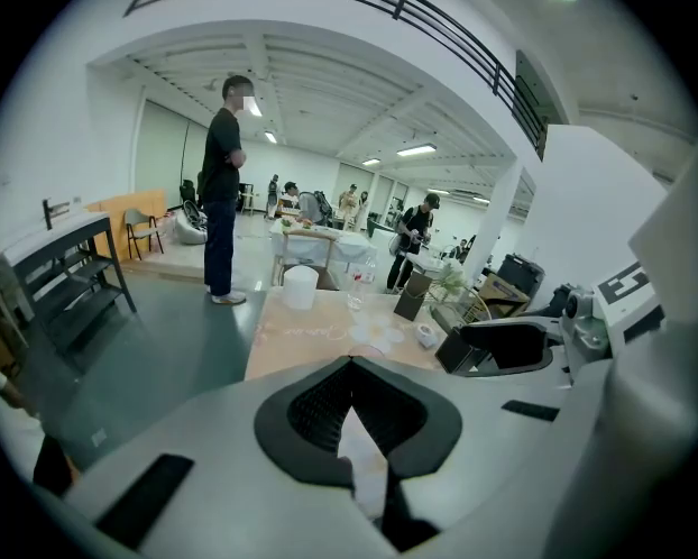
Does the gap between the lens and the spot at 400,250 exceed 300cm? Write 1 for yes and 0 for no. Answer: 0
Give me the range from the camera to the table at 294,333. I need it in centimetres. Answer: I'd estimate 41.6cm.
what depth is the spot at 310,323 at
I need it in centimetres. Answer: The camera is 46.3cm from the spot at 310,323.
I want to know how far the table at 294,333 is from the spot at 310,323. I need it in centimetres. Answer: I'd say 5.9cm.
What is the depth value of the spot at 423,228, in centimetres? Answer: 217.2cm, roughly.
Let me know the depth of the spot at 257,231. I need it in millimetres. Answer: It's about 3682mm away.
